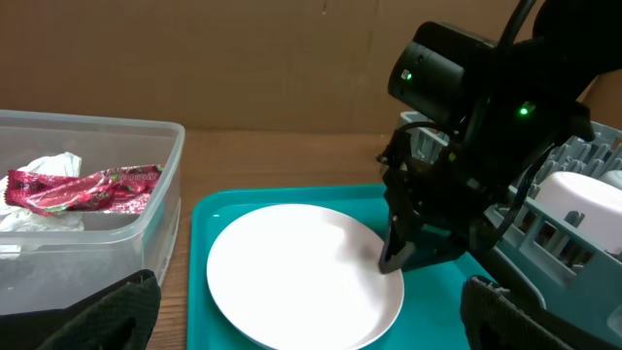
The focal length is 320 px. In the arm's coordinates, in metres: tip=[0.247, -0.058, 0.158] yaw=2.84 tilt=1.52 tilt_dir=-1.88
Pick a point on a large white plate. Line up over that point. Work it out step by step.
Large white plate: at (303, 293)
Where the gripper would land: below the picture
Error right in the picture: about 0.019 m
Error up in the picture: about 0.139 m
Picture right, in the arm's axes = (cos(yaw), sin(yaw)) = (cos(2.84), sin(2.84)) = (-0.955, 0.297)
Picture up, in the arm's axes = (-sin(yaw), cos(yaw)) = (-0.297, -0.955)
Move = error right * picture right + error up * picture up = 0.019 * (-0.955, 0.297) + 0.139 * (-0.297, -0.955) = (-0.059, -0.127) m
New position = tip + move = (0.247, -0.058) + (-0.059, -0.127) = (0.188, -0.185) m
Distance to move = sqrt((-0.059)^2 + (-0.127)^2) = 0.140 m
Lined up before the move (within 0.02 m)? 0.140 >= 0.02, so no
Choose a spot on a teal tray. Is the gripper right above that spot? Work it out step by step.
Teal tray: at (429, 329)
Where the gripper would land: below the picture
Error right in the picture: about 0.135 m
Error up in the picture: about 0.115 m
Picture right, in the arm's axes = (cos(yaw), sin(yaw)) = (cos(2.84), sin(2.84)) = (-0.955, 0.297)
Picture up, in the arm's axes = (-sin(yaw), cos(yaw)) = (-0.297, -0.955)
Move = error right * picture right + error up * picture up = 0.135 * (-0.955, 0.297) + 0.115 * (-0.297, -0.955) = (-0.163, -0.070) m
New position = tip + move = (0.247, -0.058) + (-0.163, -0.070) = (0.084, -0.128) m
Distance to move = sqrt((-0.163)^2 + (-0.070)^2) = 0.177 m
Lined up (within 0.02 m)? 0.177 >= 0.02, so no
